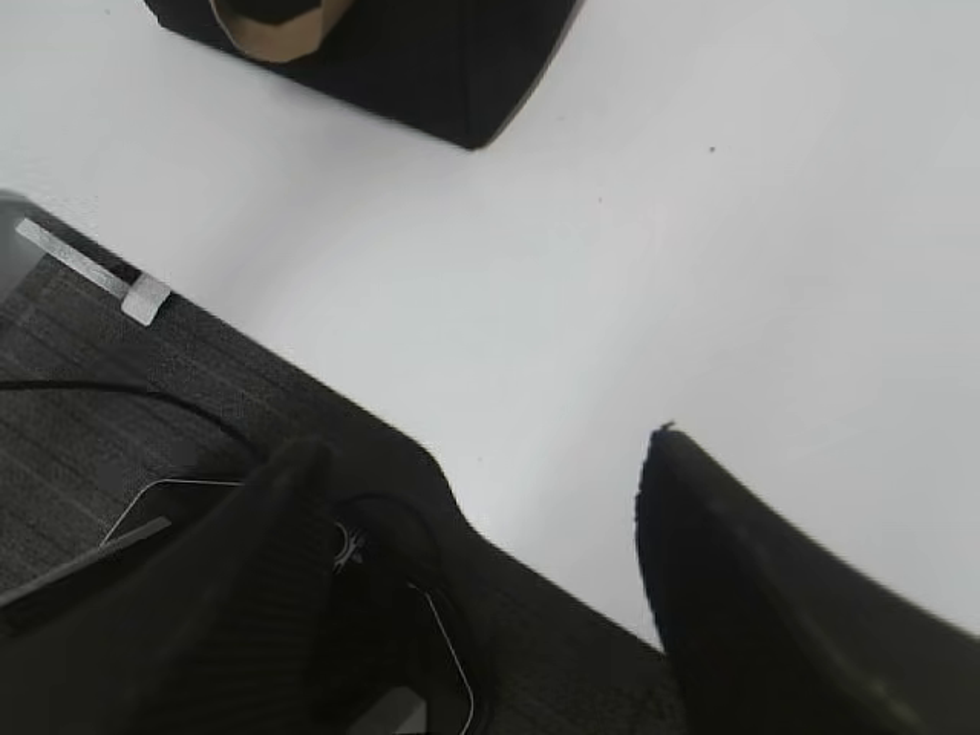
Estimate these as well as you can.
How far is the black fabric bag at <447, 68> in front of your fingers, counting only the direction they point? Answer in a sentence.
The remaining forward travel before the fingers are even with the black fabric bag at <447, 68> is 30 centimetres.

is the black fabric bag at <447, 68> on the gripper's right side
no

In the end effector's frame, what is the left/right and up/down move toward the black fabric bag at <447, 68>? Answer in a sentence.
The sideways and vertical offset from the gripper's axis to the black fabric bag at <447, 68> is 1 centimetre left and 4 centimetres up.

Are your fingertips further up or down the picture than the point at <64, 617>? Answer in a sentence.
In the picture, the fingertips appear further up.

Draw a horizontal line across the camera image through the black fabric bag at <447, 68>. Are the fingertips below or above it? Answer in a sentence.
In the camera image, the fingertips are below the black fabric bag at <447, 68>.

